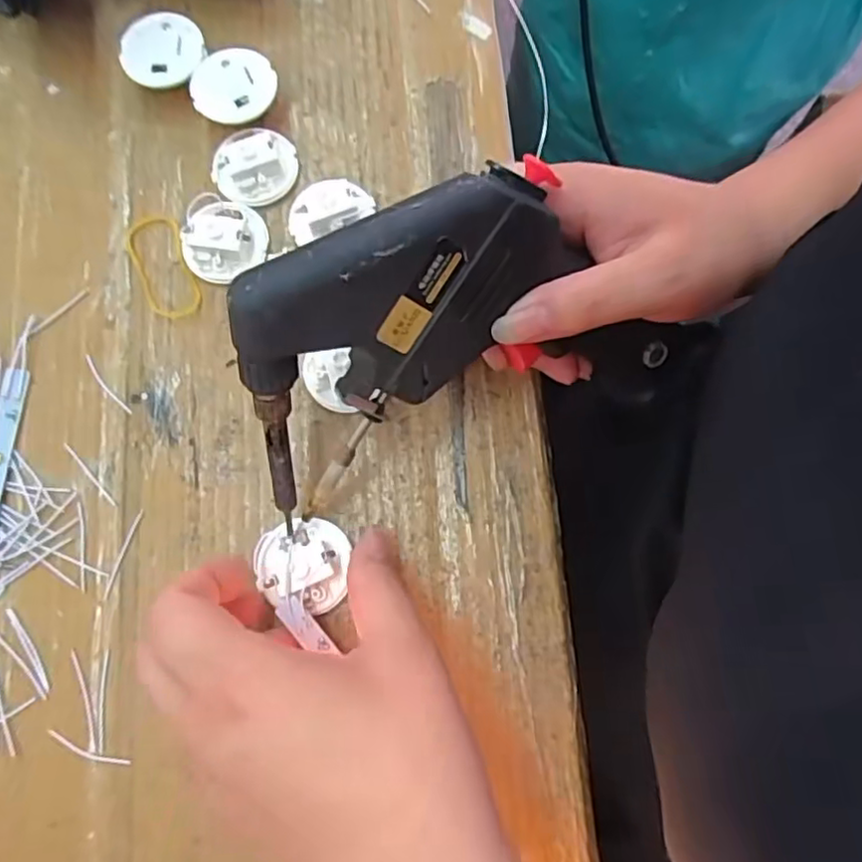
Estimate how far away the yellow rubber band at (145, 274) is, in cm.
29.6
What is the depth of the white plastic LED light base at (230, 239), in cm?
29.2
